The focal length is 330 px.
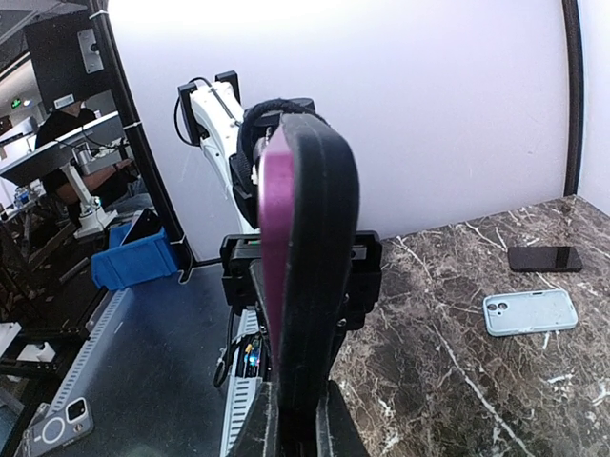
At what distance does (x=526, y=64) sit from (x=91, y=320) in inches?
45.52

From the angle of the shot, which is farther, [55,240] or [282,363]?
[55,240]

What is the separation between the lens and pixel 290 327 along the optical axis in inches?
2.45

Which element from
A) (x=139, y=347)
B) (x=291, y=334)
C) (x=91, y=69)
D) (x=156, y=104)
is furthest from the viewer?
(x=91, y=69)

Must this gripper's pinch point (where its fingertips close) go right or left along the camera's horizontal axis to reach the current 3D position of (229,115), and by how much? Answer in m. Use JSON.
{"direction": "left", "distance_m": 0.085}

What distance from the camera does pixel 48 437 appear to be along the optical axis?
0.355 m

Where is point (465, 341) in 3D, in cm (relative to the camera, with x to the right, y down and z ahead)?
(24.0, 15.9, 40.3)

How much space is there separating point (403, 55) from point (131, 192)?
136.6 cm

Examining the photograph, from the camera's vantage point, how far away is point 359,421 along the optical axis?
0.345 m

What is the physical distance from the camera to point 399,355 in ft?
1.368

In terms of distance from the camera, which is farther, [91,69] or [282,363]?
[91,69]

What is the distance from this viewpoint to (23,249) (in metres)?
2.558

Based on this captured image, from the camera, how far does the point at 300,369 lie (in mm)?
67

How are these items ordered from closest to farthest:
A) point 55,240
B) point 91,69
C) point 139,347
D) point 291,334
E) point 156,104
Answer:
point 291,334, point 139,347, point 156,104, point 91,69, point 55,240

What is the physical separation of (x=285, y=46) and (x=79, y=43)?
20.16 inches

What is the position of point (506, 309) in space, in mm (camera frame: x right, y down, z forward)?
(321, 123, 418)

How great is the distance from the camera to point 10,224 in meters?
2.483

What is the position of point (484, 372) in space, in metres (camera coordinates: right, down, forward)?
(0.246, 0.187, 0.349)

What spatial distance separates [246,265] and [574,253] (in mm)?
608

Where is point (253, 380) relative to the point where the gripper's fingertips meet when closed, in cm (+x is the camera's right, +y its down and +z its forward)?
(-6.3, 16.7, 34.2)

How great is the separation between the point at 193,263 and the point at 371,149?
0.483 meters

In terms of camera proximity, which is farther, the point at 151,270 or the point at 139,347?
the point at 151,270

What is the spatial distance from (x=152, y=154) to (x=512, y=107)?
799mm

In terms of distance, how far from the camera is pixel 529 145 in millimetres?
625

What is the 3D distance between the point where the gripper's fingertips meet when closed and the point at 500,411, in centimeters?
35.6

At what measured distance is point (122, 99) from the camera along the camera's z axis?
56.3 cm

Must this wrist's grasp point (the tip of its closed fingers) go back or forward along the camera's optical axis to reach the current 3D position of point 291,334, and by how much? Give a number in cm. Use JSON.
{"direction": "back", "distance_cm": 3.1}
